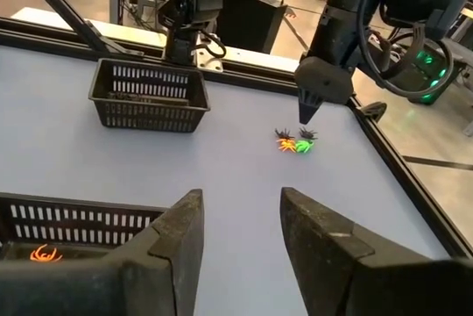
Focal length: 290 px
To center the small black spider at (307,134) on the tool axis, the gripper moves 151 mm right and 80 mm down.
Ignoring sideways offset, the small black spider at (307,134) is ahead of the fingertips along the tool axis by 370 mm.
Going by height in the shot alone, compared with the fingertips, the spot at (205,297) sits lower.
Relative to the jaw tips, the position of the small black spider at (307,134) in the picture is higher.
